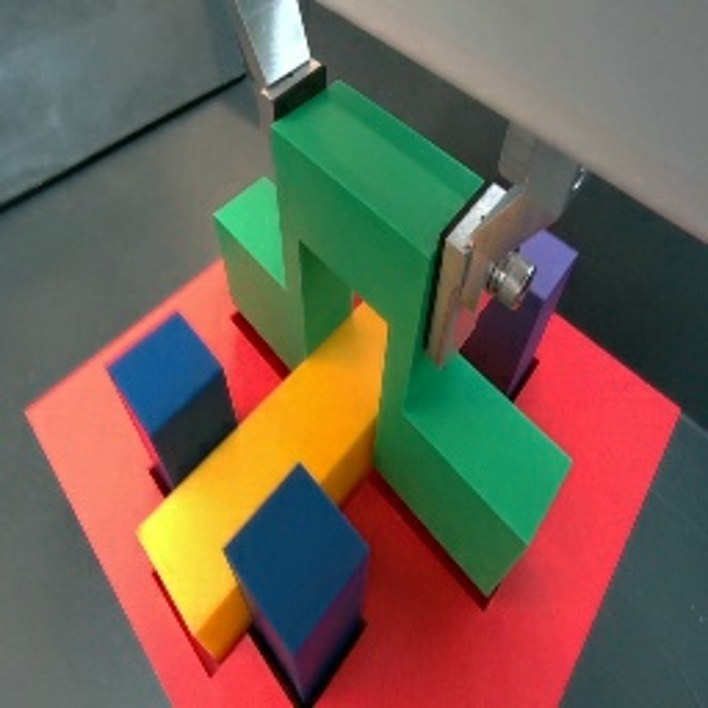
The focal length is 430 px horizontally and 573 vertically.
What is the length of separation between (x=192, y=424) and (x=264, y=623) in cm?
5.7

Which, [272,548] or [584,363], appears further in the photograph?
[584,363]

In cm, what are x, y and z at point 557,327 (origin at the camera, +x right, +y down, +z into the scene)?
(11.6, -1.1, 23.7)

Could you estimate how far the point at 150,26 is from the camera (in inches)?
16.30

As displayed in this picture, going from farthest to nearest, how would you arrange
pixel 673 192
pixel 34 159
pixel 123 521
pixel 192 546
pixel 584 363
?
1. pixel 34 159
2. pixel 584 363
3. pixel 123 521
4. pixel 192 546
5. pixel 673 192

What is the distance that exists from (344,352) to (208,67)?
1.193ft

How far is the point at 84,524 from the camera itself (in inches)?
7.06

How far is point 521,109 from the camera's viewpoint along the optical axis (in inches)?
2.67

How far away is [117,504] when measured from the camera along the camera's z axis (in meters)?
0.18

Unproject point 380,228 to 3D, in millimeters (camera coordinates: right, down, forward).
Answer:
(9, -24, 111)

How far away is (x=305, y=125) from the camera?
0.13 m

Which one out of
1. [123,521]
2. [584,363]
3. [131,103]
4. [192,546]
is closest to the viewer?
[192,546]

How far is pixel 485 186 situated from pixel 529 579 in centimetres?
12.3

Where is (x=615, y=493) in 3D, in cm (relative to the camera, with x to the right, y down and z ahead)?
(12.1, 4.7, 19.2)

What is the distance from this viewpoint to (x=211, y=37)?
1.457 feet

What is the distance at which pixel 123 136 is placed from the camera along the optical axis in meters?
0.40

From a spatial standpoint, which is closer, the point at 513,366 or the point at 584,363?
the point at 513,366

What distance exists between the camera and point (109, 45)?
1.295 ft

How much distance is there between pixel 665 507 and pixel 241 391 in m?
0.24

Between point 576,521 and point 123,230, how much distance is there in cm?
34.8

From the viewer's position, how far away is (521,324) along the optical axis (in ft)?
0.60

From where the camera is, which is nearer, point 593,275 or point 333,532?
point 333,532

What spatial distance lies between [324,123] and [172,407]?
0.09 meters
